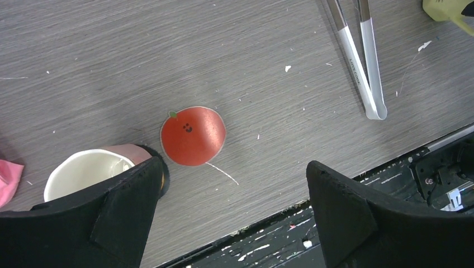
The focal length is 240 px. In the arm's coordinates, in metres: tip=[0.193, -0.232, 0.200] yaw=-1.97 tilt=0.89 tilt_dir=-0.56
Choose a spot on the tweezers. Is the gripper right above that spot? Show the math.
Tweezers: at (369, 86)
Going straight down, the gripper lands at: (208, 148)
Gap right in the picture: about 0.244 m
Gap up in the picture: about 0.091 m
Picture right, in the arm's axes = (cos(yaw), sin(yaw)) = (cos(-1.97), sin(-1.97)) = (-0.389, -0.921)
Picture up, in the arm's axes = (-sin(yaw), cos(yaw)) = (0.921, -0.389)
Move = gap right * picture right + gap up * picture up = 0.244 * (-0.389, -0.921) + 0.091 * (0.921, -0.389) = (-0.011, -0.260) m
New position = tip + move = (0.193, -0.232) + (-0.011, -0.260) = (0.182, -0.492) m
Length of the move = sqrt((-0.011)^2 + (-0.260)^2) = 0.260 m
Lined up (within 0.02 m)? 0.260 >= 0.02, so no
